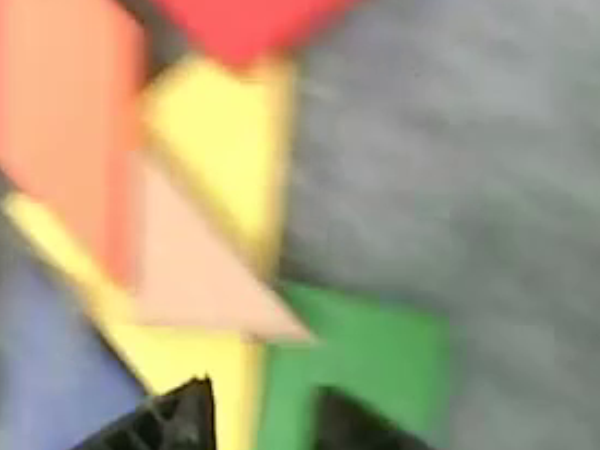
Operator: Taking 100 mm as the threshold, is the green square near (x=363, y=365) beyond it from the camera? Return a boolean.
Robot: True
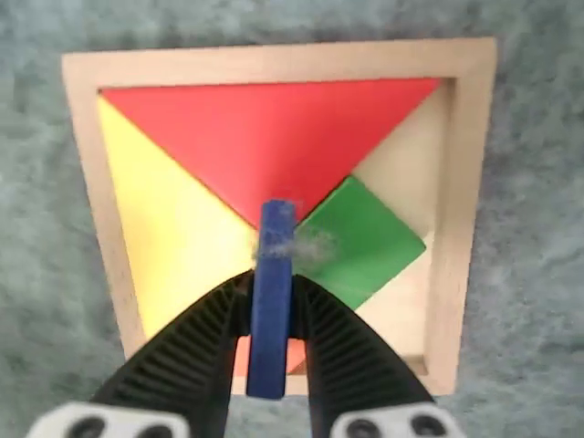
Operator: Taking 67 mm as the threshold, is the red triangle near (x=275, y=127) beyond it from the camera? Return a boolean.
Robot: True
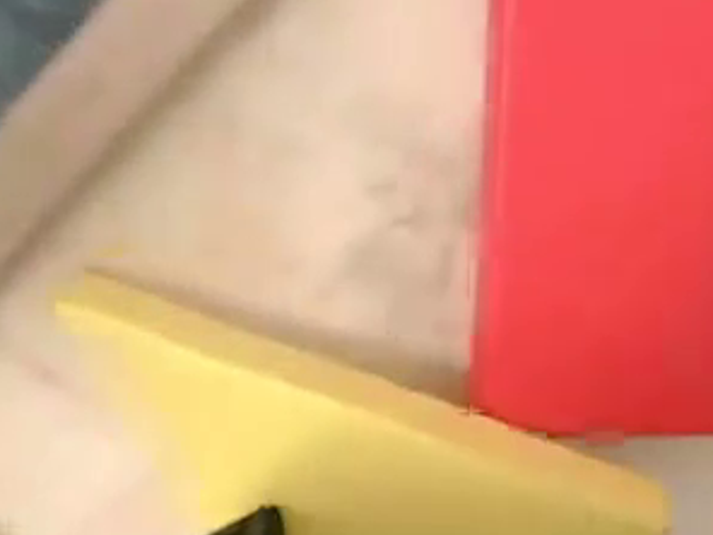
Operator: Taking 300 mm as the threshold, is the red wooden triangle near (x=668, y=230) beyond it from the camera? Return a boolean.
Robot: False
